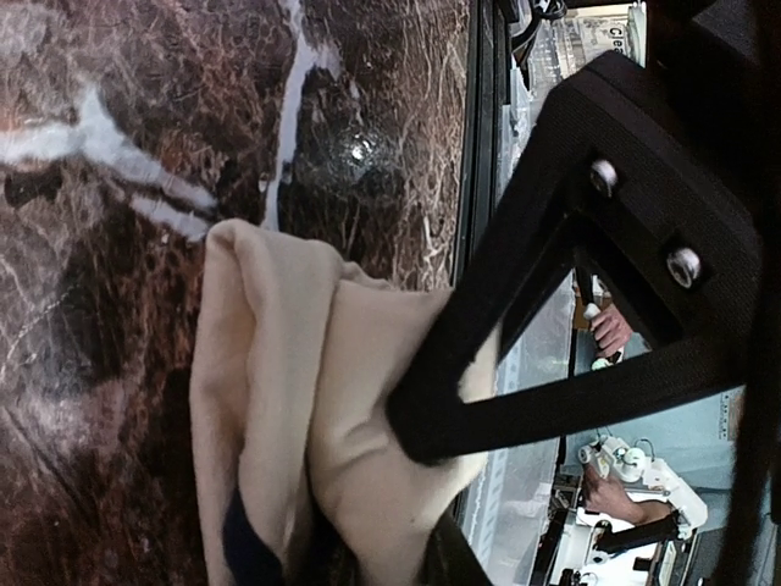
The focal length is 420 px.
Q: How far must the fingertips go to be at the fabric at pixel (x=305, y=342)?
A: 5.3 cm.
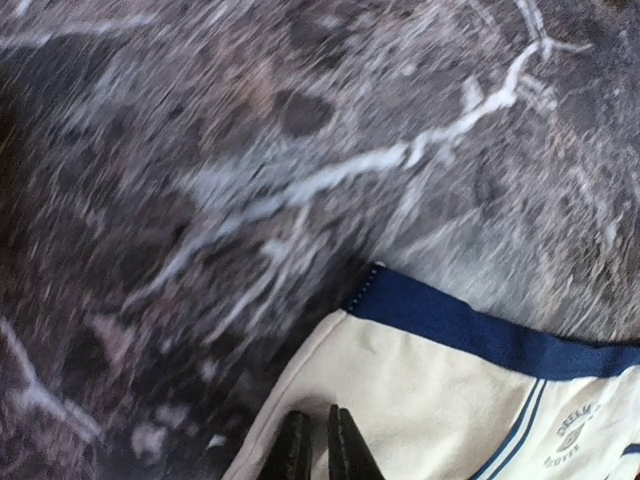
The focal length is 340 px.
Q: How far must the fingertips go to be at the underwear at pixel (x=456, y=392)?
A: 4.6 cm.
